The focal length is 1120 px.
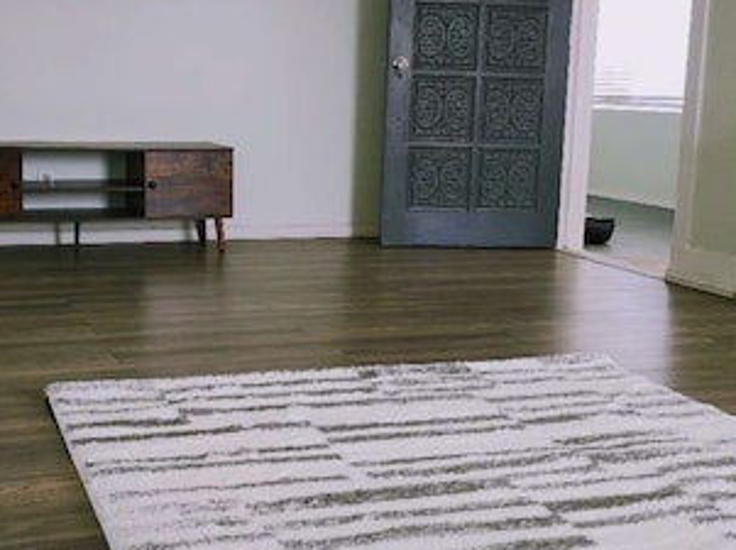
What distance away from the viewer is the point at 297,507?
216 cm

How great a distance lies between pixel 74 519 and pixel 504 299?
2.59 metres

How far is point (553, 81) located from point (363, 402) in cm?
329

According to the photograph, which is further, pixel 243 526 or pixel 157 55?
pixel 157 55

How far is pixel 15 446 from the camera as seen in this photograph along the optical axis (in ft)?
8.14

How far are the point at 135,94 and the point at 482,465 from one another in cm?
359

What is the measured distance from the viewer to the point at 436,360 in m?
3.40

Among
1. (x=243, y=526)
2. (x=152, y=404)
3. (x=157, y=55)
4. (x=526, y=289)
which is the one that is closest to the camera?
(x=243, y=526)

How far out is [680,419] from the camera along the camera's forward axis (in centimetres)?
282

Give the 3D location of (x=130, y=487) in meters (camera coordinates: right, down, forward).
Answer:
(-0.47, 0.42, 2.23)

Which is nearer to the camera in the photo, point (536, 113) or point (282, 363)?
point (282, 363)

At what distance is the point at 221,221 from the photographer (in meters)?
5.44

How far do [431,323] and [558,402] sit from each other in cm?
102

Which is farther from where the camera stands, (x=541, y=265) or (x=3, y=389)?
(x=541, y=265)

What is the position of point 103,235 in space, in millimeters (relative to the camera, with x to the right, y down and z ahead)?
(-1309, -194, 5514)

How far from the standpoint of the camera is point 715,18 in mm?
4737

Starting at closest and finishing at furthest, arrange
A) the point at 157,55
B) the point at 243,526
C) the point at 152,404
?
the point at 243,526 → the point at 152,404 → the point at 157,55

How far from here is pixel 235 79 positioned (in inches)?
223

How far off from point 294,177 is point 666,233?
8.42ft

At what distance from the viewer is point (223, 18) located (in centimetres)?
560

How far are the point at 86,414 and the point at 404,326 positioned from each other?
4.73ft

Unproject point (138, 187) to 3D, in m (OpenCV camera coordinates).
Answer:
(-1.08, -0.41, 5.21)

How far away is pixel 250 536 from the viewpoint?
2.01 metres
